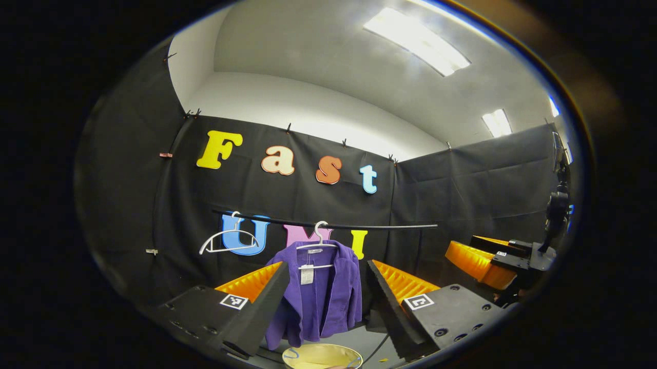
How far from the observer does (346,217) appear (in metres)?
1.160

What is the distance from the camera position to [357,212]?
1205 millimetres

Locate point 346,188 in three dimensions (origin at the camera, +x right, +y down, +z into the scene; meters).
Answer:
(0.139, 0.016, 1.227)

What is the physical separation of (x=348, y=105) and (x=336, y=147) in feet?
4.001

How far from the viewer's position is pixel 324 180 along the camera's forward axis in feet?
3.855

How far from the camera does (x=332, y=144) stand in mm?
1311

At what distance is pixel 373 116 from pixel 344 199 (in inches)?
66.12

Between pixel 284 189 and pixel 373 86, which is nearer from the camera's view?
pixel 284 189

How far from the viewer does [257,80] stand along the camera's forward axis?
1709 mm

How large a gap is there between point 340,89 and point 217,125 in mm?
1871

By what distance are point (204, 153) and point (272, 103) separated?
1221 millimetres

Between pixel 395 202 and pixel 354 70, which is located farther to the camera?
pixel 354 70

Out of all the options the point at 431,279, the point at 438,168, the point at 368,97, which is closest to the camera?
the point at 431,279

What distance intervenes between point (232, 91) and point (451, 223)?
2760mm

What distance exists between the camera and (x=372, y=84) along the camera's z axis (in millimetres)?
1820

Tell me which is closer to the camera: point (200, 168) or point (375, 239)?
point (200, 168)

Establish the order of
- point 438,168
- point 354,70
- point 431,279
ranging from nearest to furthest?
1. point 431,279
2. point 438,168
3. point 354,70

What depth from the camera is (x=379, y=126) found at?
209.5 centimetres

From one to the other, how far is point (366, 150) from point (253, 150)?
981 mm

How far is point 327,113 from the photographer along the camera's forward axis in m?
1.909

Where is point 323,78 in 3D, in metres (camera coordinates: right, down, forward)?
(-0.059, -1.760, 1.870)

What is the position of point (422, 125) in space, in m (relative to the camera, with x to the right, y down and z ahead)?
(1.672, -1.214, 2.364)

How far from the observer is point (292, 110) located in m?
1.746
